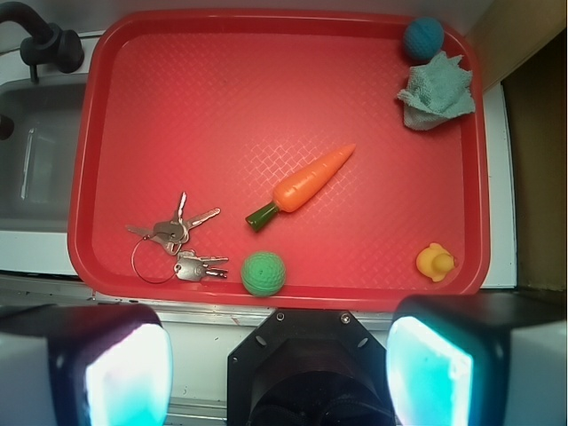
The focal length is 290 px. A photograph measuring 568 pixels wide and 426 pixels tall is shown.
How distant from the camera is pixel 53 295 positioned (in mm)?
292

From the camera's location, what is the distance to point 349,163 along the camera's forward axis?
29.2 centimetres

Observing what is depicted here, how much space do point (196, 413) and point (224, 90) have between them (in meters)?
0.325

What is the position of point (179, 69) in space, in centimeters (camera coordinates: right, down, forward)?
(-9.8, -16.0, 31.0)

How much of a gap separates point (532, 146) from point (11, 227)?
1.812ft

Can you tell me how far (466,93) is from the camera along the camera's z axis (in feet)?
0.909

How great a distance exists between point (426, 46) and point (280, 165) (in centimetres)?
18.5

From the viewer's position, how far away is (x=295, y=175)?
280mm

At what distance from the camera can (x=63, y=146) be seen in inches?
12.13

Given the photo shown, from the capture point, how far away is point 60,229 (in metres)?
0.300

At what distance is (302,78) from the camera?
0.996 ft

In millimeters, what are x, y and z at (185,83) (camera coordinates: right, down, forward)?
(-90, -143, 308)

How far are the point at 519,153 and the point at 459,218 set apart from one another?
0.096 metres

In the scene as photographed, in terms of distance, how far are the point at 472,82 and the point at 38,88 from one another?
1.569 ft

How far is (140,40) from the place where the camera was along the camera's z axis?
1.032 ft

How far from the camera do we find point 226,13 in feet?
0.986

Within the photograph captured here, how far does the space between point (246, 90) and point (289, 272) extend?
0.194 m

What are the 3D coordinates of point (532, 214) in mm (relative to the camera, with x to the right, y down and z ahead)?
(257, -3, 265)
